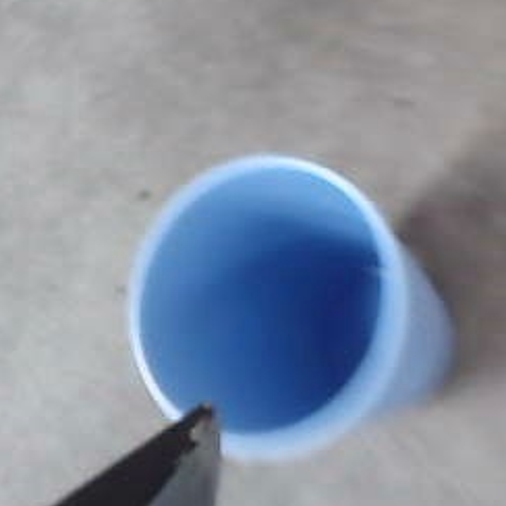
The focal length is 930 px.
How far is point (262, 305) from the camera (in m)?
0.325
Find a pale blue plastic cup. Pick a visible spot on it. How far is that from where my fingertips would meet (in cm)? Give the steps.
Where the fingertips would meet: pixel (401, 472), depth ≈ 12.3 cm
Pale blue plastic cup: pixel (283, 312), depth ≈ 33.9 cm
Forward = object depth - fingertip depth = 33.9 - 12.3 = 21.6 cm
Right of the fingertips ≈ -4.1 cm
Down from the fingertips ≈ -0.6 cm
Straight-line distance = √(forward² + right² + down²) = √(21.6² + (-4.1)² + (-0.6)²) = 22.0 cm
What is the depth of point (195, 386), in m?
0.278
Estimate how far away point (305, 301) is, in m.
0.352
